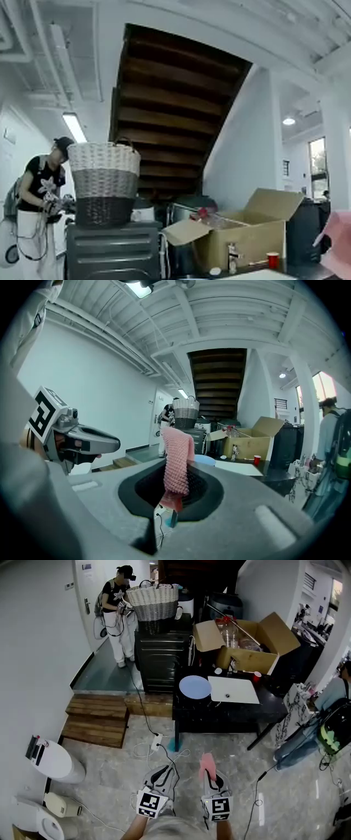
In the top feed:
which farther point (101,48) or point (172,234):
point (101,48)
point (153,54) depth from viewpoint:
2.02 m
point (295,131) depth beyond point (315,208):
2.28 m
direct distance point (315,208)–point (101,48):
2.67 m
